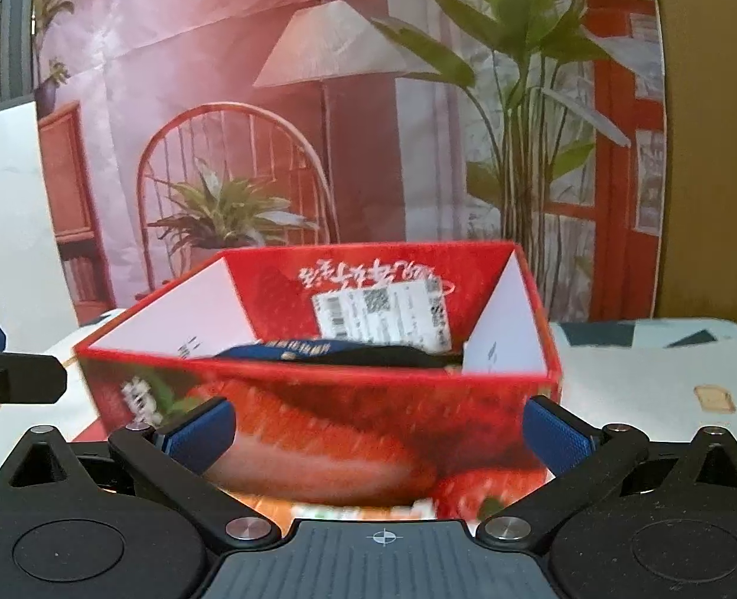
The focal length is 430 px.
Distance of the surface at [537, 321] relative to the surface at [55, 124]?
around 1.073 metres

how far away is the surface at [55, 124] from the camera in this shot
around 0.780 metres

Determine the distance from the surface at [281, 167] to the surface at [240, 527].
around 0.691 metres

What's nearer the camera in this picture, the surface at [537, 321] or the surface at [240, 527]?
the surface at [240, 527]

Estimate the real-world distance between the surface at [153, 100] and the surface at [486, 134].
around 0.602 metres

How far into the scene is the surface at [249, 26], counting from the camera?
around 0.607 metres

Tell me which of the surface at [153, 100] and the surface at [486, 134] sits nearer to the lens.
the surface at [486, 134]

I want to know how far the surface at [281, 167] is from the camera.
around 0.690 metres

